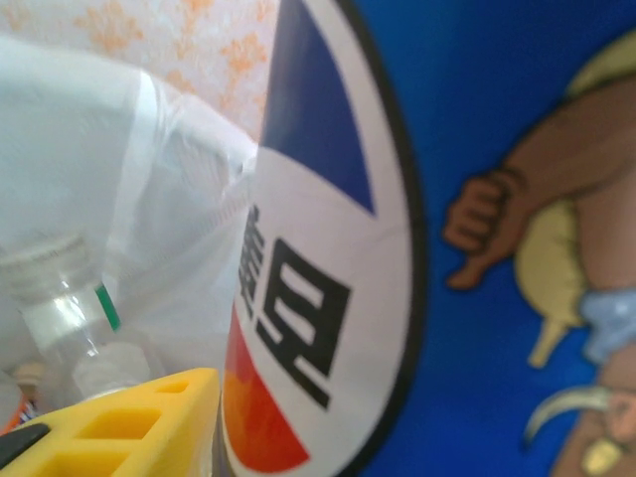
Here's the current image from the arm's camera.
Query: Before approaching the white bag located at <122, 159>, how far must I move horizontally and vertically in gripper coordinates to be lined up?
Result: Left: 9.0 cm and up: 2.8 cm.
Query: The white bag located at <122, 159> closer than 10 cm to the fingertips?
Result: No.
